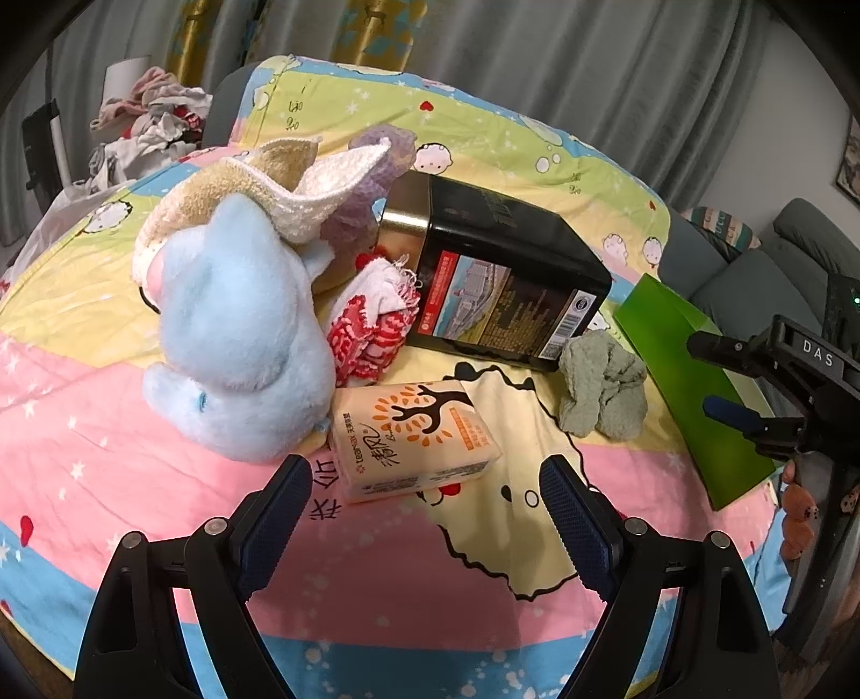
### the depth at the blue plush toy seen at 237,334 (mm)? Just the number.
89

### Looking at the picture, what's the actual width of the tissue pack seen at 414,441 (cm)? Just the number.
5.2

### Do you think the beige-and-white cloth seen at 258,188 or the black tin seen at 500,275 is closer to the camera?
beige-and-white cloth

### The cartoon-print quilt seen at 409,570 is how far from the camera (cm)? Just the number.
11.7

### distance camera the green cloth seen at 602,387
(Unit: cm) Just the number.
20.8

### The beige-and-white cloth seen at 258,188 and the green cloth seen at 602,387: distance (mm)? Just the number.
230

